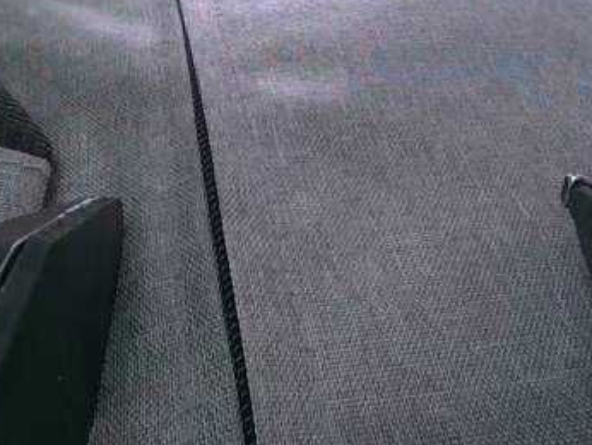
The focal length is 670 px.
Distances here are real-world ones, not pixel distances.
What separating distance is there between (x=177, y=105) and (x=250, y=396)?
6.3 cm

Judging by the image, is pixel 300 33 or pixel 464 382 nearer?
pixel 464 382

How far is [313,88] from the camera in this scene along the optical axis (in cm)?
13.1

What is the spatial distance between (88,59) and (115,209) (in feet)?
0.178

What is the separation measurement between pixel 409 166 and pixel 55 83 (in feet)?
0.238

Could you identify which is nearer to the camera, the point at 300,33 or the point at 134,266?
the point at 134,266

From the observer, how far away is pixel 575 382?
9.2 cm

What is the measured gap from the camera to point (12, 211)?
0.335 ft

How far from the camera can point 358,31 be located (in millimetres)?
146

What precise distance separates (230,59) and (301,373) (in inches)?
2.91

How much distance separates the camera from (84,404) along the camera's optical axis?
0.260ft

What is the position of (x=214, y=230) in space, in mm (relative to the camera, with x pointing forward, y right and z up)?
(107, -13, -1)

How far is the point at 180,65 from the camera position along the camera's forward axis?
13.8 cm

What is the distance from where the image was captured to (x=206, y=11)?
154 mm

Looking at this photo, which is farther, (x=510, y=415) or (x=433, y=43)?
(x=433, y=43)

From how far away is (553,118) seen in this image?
5.03 inches

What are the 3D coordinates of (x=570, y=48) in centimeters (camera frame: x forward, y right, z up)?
(14.5, 6.0, 3.8)

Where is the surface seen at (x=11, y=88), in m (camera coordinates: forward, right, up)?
(0.133, -0.058, 0.027)

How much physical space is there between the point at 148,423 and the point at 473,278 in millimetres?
50

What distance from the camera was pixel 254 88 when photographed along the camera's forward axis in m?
0.131

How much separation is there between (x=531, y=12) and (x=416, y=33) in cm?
3.1
